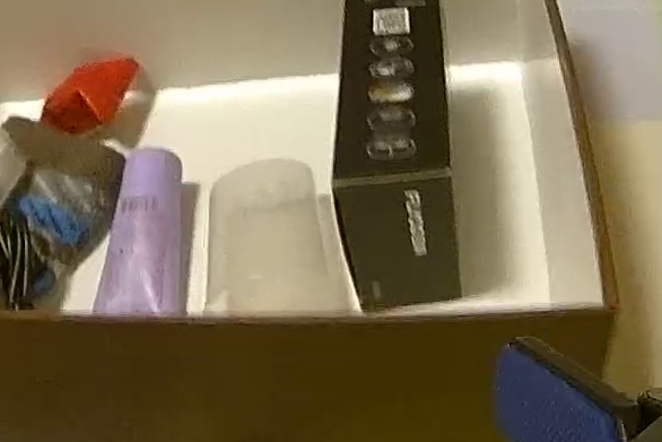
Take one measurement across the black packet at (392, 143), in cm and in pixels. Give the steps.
True size ≈ 4.2 cm
Opposite edges: (335, 148), (450, 140)
Apparent size = √((450 − 335)² + (148 − 140)²) = 115 px
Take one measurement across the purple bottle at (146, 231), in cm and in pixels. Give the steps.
True size ≈ 3.4 cm
Opposite edges: (110, 231), (183, 231)
Apparent size = 183 − 110 = 73 px
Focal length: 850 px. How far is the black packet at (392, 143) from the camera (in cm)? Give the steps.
Depth = focal length × true size ÷ apparent size = 850 × 4.2 ÷ 115 = 31.0 cm
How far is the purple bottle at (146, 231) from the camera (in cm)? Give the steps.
Depth = focal length × true size ÷ apparent size = 850 × 3.4 ÷ 73 = 39.6 cm
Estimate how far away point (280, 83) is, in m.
0.467
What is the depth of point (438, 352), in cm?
21.4
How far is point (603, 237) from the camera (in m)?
0.211
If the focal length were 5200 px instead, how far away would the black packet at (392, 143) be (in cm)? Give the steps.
Depth = focal length × true size ÷ apparent size = 5200 × 4.2 ÷ 115 = 189.9 cm
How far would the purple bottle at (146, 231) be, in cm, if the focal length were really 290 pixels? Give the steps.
Depth = focal length × true size ÷ apparent size = 290 × 3.4 ÷ 73 = 13.5 cm
